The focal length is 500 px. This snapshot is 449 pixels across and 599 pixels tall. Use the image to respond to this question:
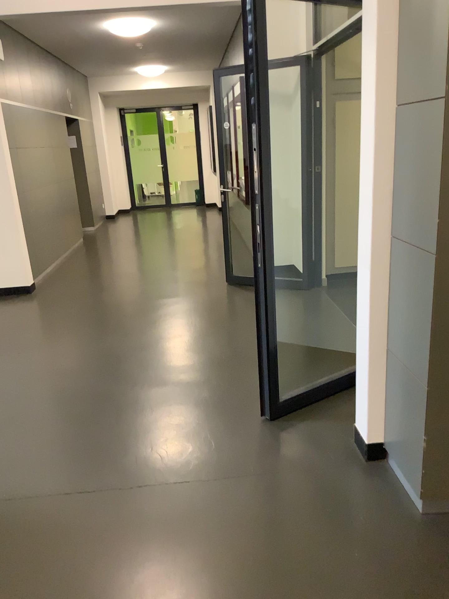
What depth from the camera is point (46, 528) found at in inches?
82.4

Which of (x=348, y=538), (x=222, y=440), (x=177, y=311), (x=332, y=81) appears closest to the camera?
(x=348, y=538)

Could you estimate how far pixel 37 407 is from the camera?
313cm

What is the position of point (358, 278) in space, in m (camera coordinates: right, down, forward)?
(0.60, -0.06, 2.23)

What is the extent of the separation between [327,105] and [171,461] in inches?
88.1

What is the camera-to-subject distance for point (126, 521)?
2.11 metres

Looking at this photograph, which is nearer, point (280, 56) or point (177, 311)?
point (280, 56)

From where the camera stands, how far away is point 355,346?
7.57ft

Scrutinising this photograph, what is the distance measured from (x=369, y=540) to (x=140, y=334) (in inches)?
107

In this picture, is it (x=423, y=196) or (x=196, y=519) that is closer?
(x=423, y=196)

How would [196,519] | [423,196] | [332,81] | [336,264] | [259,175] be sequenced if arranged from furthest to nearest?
[336,264], [332,81], [259,175], [196,519], [423,196]

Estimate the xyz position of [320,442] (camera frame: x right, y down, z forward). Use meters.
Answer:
(0.50, 0.77, 2.57)

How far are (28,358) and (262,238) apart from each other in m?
2.38

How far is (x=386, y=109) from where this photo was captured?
75.3 inches

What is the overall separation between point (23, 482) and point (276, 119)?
366 cm

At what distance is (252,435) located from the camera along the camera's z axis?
2676 mm

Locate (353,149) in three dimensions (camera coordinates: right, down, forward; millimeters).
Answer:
(767, -847, 2945)

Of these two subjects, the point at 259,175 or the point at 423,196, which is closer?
the point at 423,196

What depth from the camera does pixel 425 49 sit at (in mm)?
1619

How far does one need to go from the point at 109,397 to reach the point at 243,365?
0.97 m

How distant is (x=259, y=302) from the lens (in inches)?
102

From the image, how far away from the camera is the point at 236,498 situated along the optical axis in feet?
7.23

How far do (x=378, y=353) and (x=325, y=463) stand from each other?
62 cm
